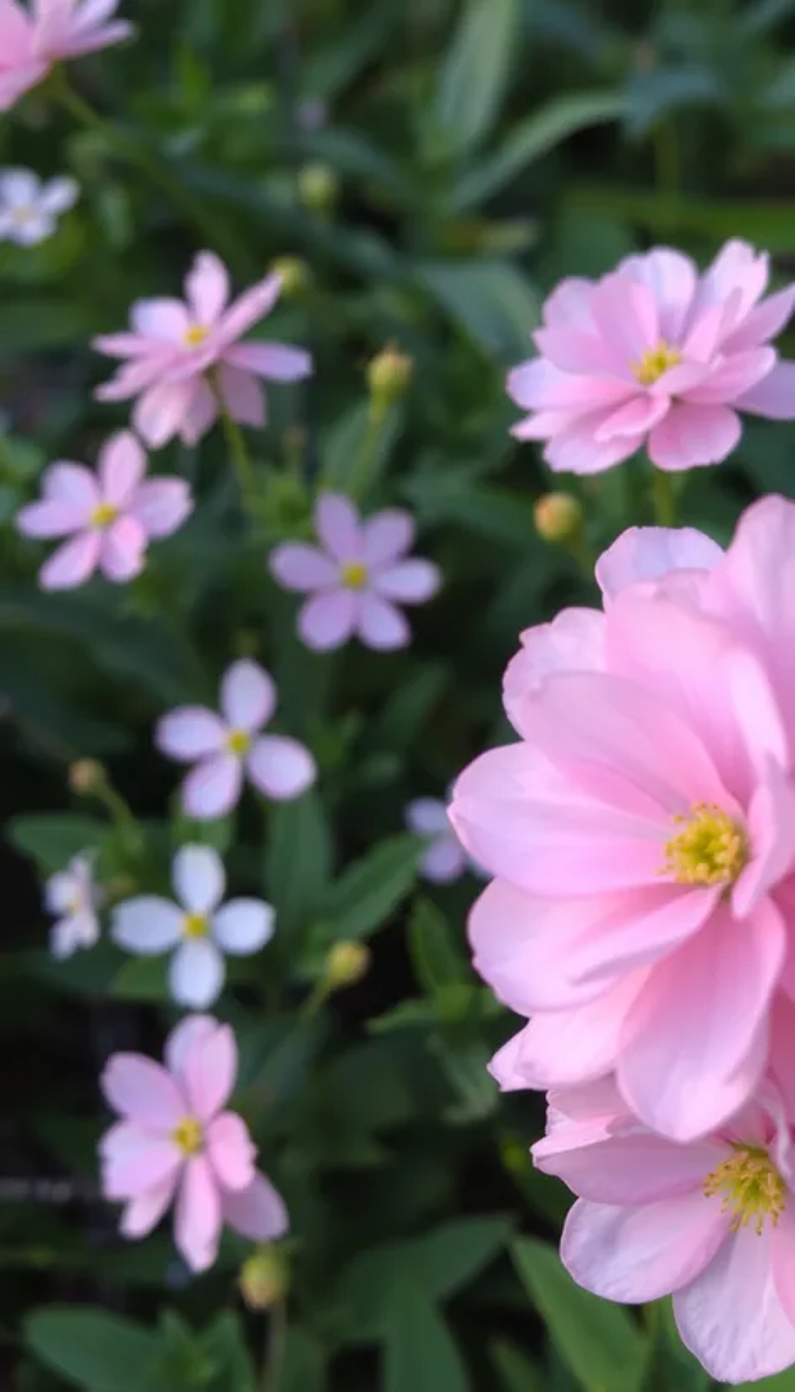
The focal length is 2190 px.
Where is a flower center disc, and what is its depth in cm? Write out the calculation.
Pixel: (748, 1188)
Edges: (730, 1156), (773, 1226)
Span in the image = √((773 - 730)² + (1226 - 1156)²) = 82 px
True span ≈ 1.1 cm
Depth = focal length · true span / span in the image = 2190 · 1.1 / 82 = 29.4 cm
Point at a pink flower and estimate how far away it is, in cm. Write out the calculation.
Pixel: (184, 1143)
Edges: (170, 1035), (211, 1264)
Span in the image = √((211 - 170)² + (1264 - 1035)²) = 233 px
True span ≈ 4.0 cm
Depth = focal length · true span / span in the image = 2190 · 4.0 / 233 = 37.6 cm
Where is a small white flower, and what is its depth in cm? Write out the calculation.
Pixel: (194, 926)
Edges: (113, 937), (272, 915)
Span in the image = √((272 - 113)² + (937 - 915)²) = 161 px
True span ≈ 2.9 cm
Depth = focal length · true span / span in the image = 2190 · 2.9 / 161 = 39.4 cm
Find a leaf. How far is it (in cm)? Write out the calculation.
Pixel: (536, 142)
Edges: (452, 199), (615, 91)
Span in the image = √((615 - 452)² + (199 - 91)²) = 196 px
True span ≈ 4.7 cm
Depth = focal length · true span / span in the image = 2190 · 4.7 / 196 = 52.5 cm
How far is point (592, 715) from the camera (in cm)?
27.2
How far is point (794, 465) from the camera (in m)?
0.490
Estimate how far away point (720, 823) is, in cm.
27.6
